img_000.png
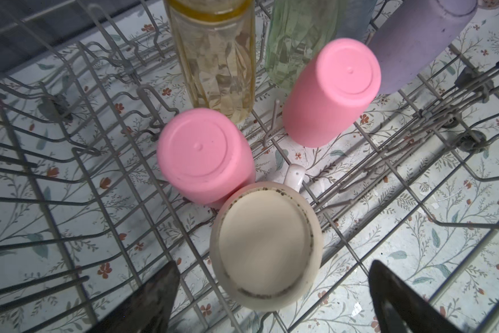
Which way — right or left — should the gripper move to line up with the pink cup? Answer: right
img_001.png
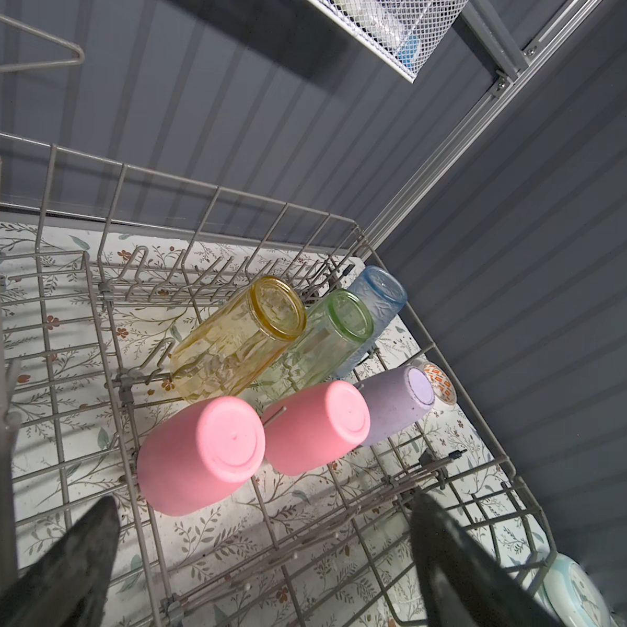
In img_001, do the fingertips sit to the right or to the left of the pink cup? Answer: right
